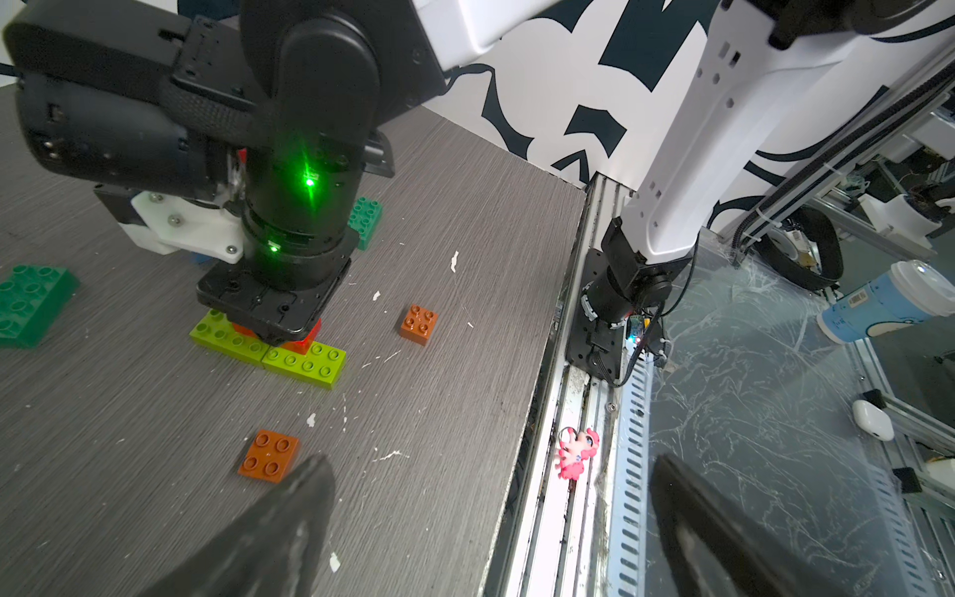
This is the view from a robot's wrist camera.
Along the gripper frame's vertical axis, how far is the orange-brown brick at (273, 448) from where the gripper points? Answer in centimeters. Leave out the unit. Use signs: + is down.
+14.2
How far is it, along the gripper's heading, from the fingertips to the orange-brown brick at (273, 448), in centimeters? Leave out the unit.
12.2
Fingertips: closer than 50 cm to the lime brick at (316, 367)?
Yes
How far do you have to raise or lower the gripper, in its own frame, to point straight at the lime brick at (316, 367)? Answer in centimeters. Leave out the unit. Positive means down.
+11.7
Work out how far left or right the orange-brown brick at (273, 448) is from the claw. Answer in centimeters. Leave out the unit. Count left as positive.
+17.1
